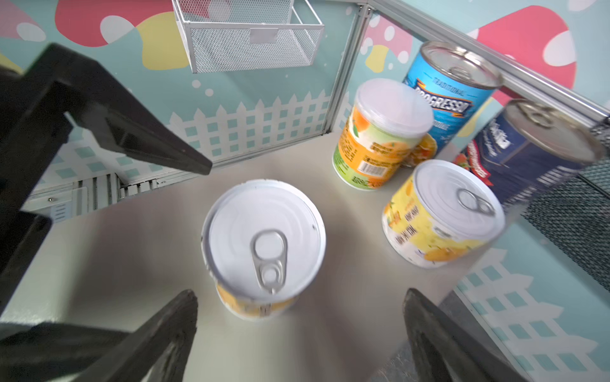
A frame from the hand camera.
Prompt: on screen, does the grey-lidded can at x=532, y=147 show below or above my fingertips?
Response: above

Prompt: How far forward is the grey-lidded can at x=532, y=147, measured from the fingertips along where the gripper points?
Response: 9.7 centimetres

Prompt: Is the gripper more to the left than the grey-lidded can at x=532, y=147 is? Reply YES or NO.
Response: YES

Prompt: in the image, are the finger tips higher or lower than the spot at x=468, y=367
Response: higher

